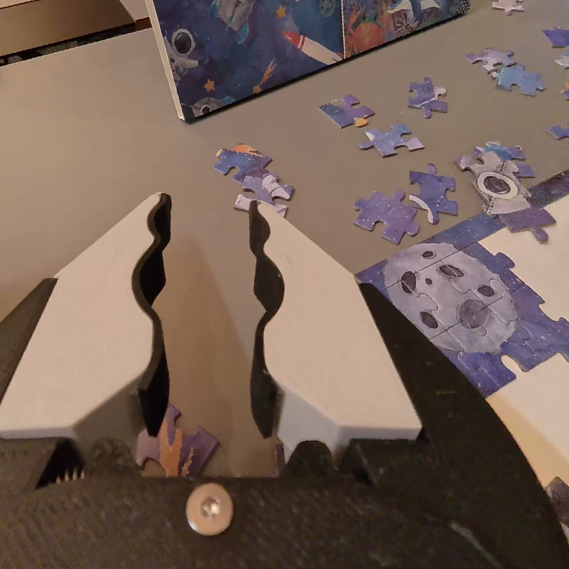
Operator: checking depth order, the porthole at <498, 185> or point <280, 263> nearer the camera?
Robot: Point <280, 263>, I think.
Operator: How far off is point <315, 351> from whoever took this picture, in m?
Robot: Somewhere near 0.081 metres.
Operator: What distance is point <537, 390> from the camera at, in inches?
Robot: Looks like 8.0 inches.
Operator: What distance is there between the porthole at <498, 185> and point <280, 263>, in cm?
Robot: The distance is about 21.9 centimetres.
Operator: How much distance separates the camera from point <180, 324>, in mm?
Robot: That's 196 millimetres.
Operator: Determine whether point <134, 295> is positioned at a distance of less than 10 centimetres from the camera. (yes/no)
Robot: yes
